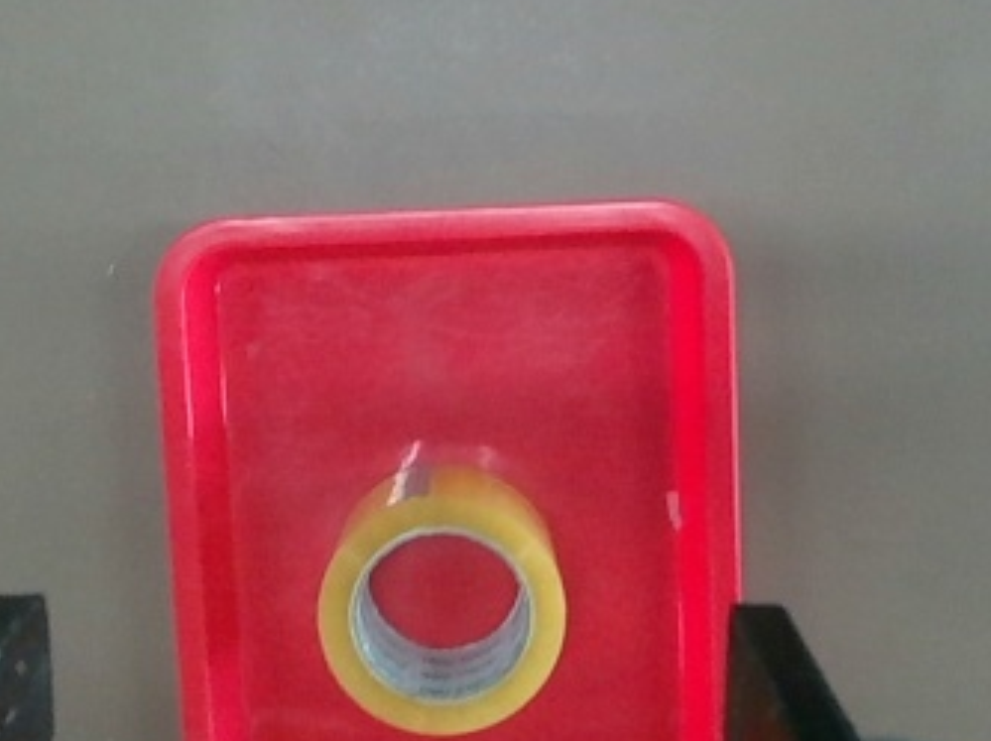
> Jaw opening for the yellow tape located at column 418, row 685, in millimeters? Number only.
110
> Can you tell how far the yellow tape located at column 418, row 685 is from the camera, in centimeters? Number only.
52.7
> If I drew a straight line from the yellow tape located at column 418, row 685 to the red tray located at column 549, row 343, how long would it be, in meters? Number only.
0.169
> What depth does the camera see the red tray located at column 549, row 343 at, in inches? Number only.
21.9
